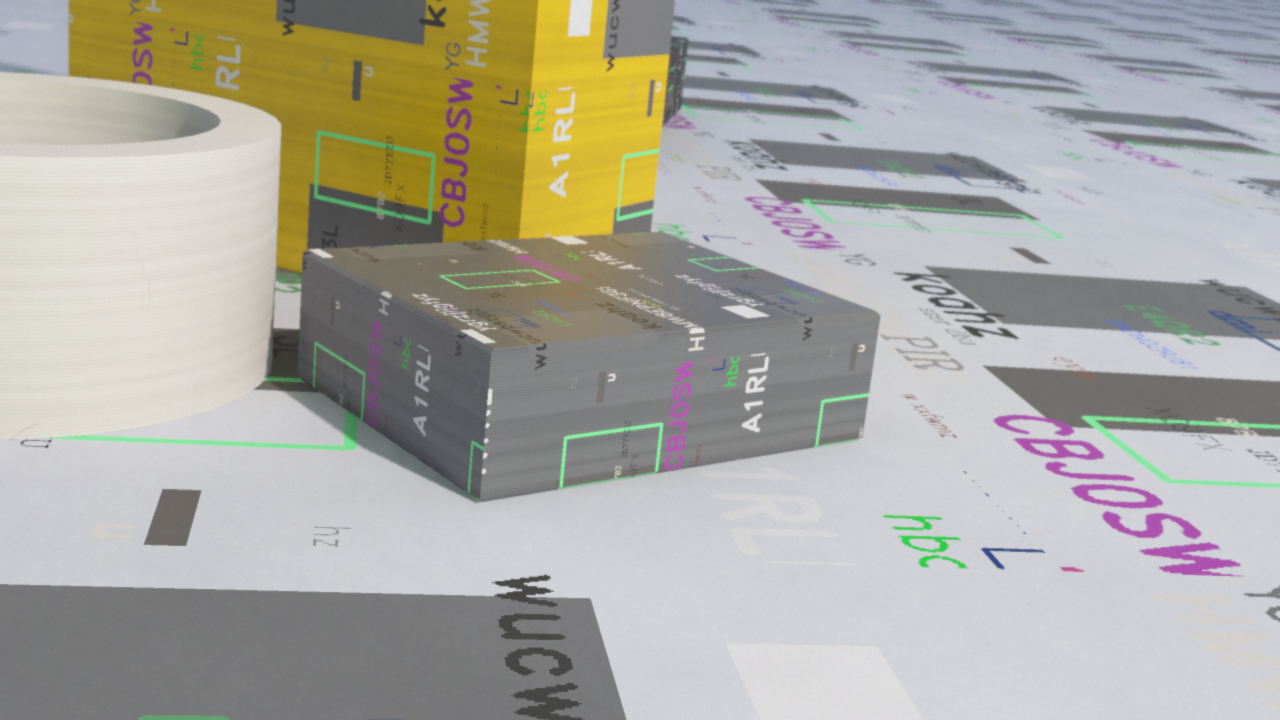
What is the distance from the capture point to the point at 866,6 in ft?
6.14

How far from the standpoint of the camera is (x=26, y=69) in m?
0.68

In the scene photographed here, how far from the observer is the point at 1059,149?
77.8cm

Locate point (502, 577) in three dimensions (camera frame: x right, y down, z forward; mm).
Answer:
(-20, 32, 234)

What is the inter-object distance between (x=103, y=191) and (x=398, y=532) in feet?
0.25

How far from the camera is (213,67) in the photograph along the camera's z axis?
394 mm

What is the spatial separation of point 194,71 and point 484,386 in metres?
0.18

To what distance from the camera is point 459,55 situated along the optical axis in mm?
357

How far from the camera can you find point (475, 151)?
36.0 cm

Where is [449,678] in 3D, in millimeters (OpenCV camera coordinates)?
(-24, 41, 203)

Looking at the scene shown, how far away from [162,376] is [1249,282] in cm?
35.9

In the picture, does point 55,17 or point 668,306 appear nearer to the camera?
point 668,306

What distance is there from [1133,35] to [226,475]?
69.28 inches

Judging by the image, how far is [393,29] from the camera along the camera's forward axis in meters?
0.36

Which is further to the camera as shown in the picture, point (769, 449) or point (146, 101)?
point (146, 101)

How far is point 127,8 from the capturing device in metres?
0.40

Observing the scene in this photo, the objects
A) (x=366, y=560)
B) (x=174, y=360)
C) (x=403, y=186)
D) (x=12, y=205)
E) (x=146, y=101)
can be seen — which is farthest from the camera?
(x=403, y=186)
